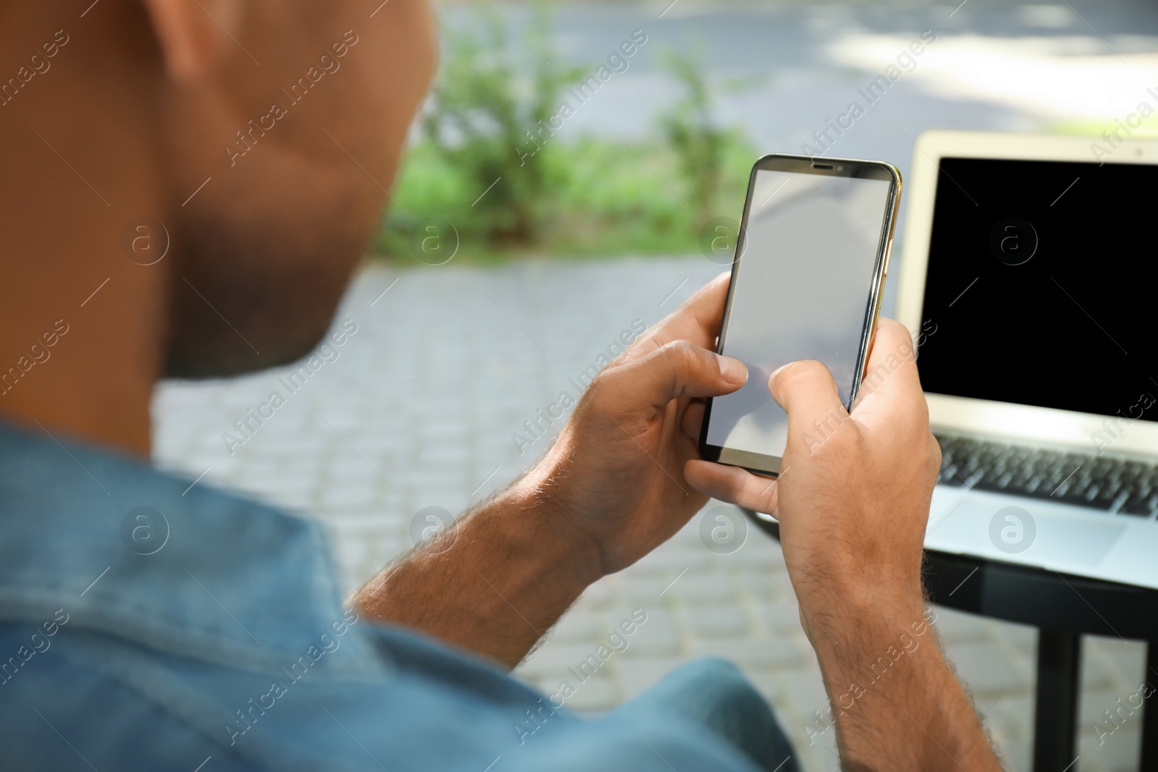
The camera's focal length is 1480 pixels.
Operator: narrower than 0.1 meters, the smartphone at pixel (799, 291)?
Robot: yes
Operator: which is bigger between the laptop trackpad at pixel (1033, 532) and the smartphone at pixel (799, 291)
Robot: the smartphone
